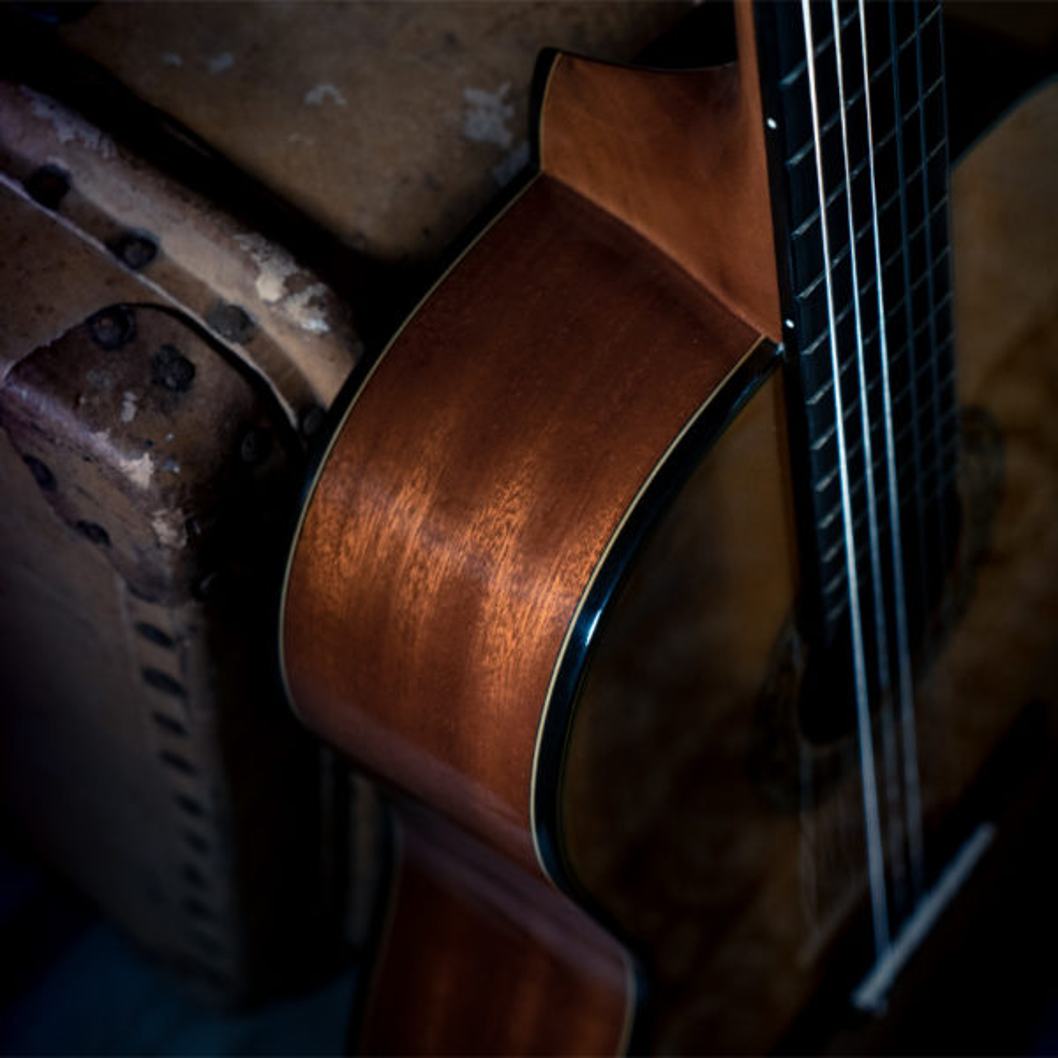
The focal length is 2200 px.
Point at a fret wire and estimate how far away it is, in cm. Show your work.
Position in the image: (884, 268)
Edges: (797, 300), (949, 251)
Size in pixels = √((949 - 797)² + (300 - 251)²) = 160 px
Physical size ≈ 5.0 cm
Distance from the camera = focal length · physical size / size in pixels = 2200 · 5.0 / 160 = 68.8 cm
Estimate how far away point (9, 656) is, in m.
0.814
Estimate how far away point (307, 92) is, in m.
0.736
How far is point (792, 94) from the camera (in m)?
0.592
